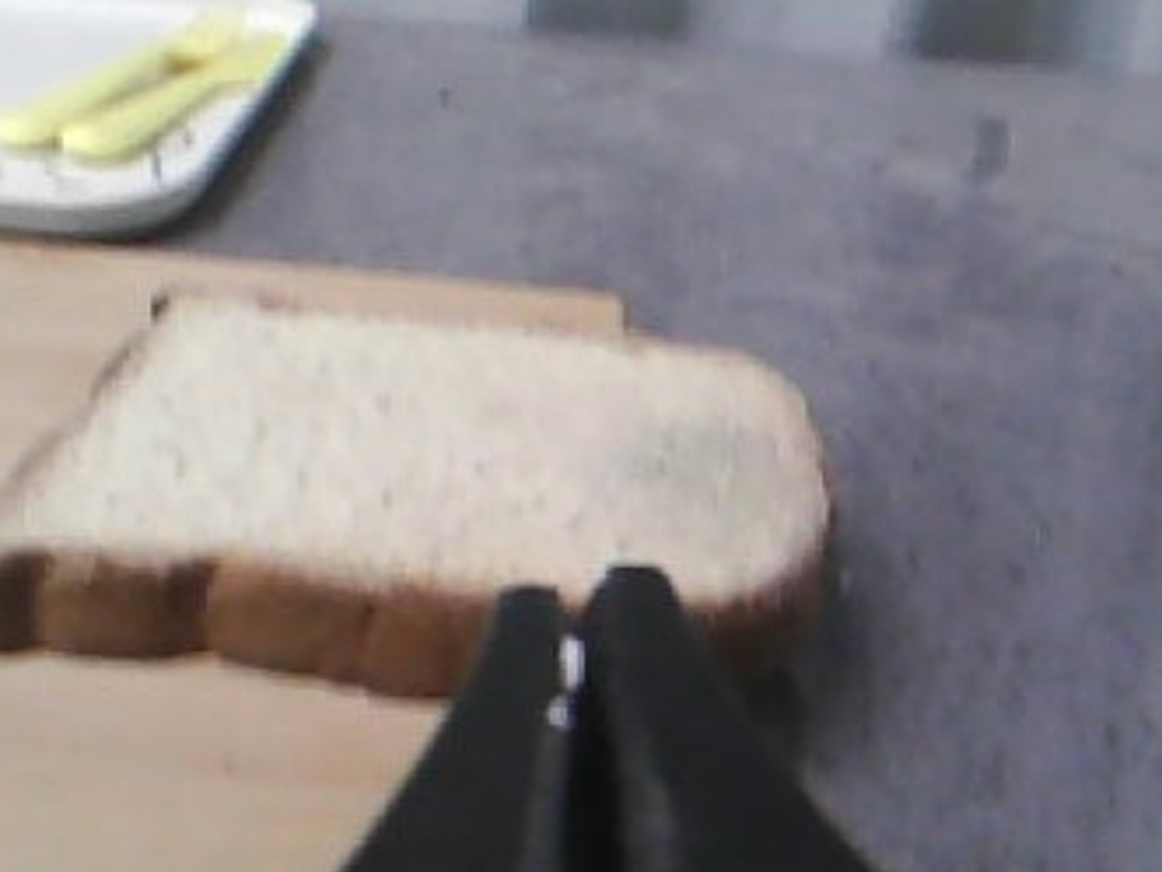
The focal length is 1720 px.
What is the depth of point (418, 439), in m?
0.312
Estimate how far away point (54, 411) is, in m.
0.349
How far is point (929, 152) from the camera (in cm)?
61.8
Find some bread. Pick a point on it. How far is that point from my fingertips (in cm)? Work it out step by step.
Where the fingertips would meet: at (611, 709), depth ~ 11.7 cm
Bread: at (278, 488), depth ~ 29.2 cm
Ahead = object depth - fingertip depth = 29.2 - 11.7 = 17.5 cm
Right of the fingertips ~ -5.2 cm
Down from the fingertips ~ 1.1 cm
Straight-line distance = sqrt(ahead**2 + right**2 + down**2) = sqrt(17.5**2 + (-5.2)**2 + 1.1**2) = 18.3 cm
